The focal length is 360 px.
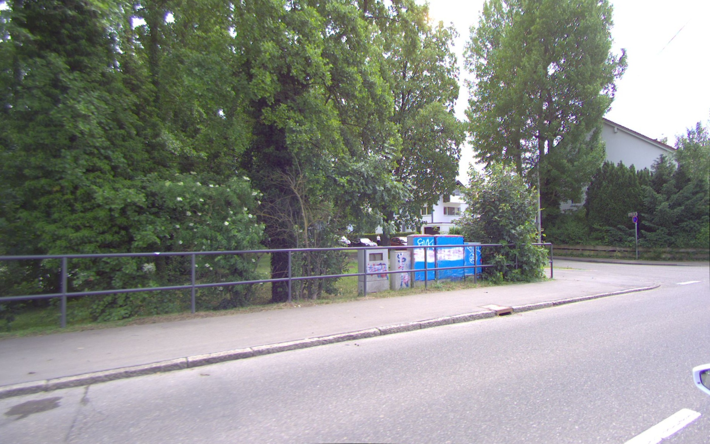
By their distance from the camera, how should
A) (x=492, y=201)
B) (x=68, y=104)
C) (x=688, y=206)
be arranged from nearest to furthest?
(x=68, y=104)
(x=492, y=201)
(x=688, y=206)

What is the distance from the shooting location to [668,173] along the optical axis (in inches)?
911

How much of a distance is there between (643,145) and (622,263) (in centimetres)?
1768

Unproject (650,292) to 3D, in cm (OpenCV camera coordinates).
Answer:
(737, 164, 917)

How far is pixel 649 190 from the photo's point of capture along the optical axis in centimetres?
2260

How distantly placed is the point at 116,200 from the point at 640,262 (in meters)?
22.3

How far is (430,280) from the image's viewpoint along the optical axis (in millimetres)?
10321

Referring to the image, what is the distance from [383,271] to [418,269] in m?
1.18

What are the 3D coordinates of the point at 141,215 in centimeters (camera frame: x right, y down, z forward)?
(-428, -18, 720)

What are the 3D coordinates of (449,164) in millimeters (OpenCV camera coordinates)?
(7636, -4839, 30232)

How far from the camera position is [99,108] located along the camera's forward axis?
624 centimetres

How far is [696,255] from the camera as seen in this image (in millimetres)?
21312

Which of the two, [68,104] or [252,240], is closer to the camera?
[68,104]

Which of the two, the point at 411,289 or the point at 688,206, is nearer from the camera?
the point at 411,289

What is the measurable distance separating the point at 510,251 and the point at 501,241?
397 mm

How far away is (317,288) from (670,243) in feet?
77.3

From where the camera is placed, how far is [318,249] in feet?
29.2

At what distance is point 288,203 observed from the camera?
10499 millimetres

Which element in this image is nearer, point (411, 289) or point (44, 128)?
point (44, 128)

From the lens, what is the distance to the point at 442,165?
2971 cm

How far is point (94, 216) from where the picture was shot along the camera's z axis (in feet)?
22.2

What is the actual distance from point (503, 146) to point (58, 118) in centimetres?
3818

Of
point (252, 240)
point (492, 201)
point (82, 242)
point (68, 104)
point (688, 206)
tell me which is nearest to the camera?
point (68, 104)
